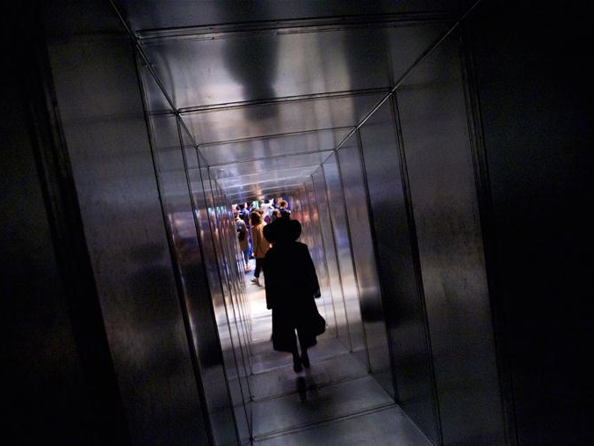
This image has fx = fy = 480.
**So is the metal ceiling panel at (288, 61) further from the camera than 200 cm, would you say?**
Yes.

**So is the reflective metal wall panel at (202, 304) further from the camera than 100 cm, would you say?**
Yes.

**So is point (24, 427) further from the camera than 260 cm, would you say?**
No.

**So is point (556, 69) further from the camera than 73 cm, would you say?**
Yes.

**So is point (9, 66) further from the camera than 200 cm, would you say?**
No.

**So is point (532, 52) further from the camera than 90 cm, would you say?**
Yes.

